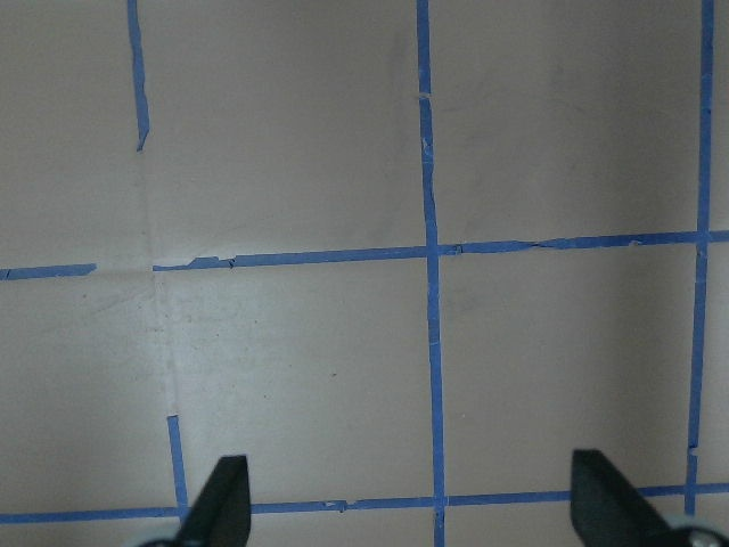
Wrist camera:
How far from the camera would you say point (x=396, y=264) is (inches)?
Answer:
19 in.
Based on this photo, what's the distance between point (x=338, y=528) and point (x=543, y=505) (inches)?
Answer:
8 in.
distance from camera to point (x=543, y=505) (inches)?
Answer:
20 in.
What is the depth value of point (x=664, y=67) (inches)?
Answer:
18 in.
